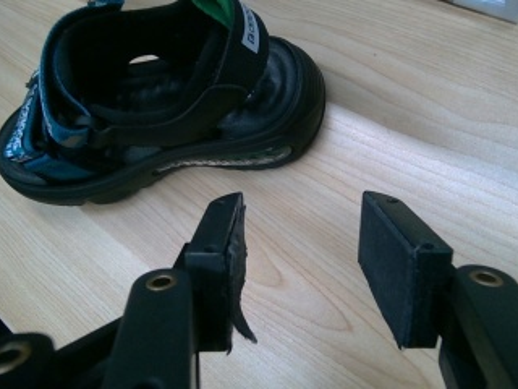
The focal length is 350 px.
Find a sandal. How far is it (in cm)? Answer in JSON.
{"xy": [169, 89], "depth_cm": 20.1}
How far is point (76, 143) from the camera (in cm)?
14.8
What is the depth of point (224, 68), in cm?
13.2
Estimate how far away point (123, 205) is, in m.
0.22
